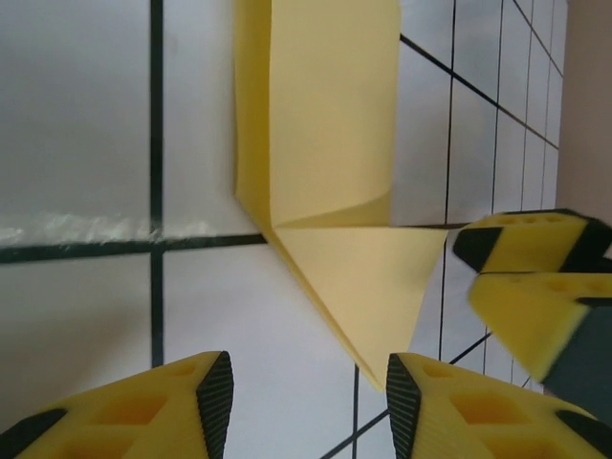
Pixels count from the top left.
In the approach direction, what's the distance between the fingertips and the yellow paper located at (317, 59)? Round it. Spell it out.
four inches
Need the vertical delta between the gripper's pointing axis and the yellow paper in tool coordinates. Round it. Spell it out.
up three inches
